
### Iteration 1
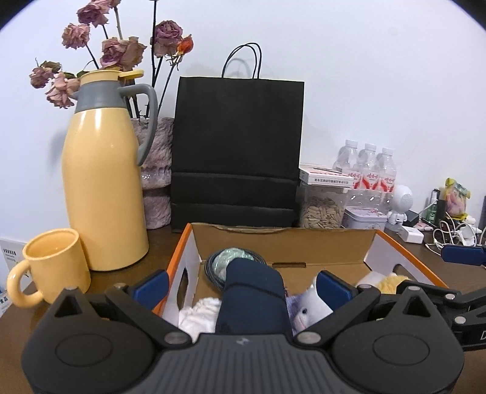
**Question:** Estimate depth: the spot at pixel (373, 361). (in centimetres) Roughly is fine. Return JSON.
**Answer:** {"value_cm": 4}

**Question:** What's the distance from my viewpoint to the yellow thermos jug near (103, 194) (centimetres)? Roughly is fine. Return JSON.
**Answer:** {"value_cm": 28}

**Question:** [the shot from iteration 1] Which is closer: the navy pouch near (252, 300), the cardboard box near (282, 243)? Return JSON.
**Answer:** {"value": "navy pouch"}

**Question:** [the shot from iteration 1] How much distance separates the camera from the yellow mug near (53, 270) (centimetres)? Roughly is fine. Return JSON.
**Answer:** {"value_cm": 20}


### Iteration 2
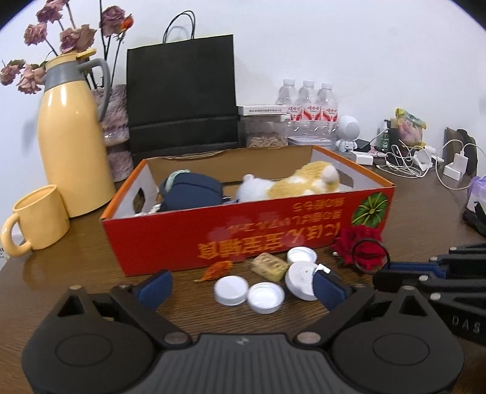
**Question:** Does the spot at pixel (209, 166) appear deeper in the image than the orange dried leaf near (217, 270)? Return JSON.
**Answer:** {"value": true}

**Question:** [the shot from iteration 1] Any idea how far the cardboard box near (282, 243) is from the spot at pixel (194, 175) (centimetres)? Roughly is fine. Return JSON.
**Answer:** {"value_cm": 22}

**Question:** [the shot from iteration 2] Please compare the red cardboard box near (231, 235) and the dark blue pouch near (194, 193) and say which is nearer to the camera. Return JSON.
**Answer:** {"value": "red cardboard box"}

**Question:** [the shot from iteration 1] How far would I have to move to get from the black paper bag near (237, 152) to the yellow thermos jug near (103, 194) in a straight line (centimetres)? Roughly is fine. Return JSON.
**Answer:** {"value_cm": 26}

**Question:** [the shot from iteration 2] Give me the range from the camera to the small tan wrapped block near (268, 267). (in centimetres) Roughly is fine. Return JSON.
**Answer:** {"value_cm": 21}

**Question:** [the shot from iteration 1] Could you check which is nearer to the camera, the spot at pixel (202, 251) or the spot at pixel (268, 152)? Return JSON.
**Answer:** {"value": "spot at pixel (202, 251)"}

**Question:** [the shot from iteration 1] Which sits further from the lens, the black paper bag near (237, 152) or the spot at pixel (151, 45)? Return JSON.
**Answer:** {"value": "black paper bag near (237, 152)"}

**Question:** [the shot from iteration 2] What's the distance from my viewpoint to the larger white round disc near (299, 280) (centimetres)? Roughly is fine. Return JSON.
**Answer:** {"value_cm": 18}

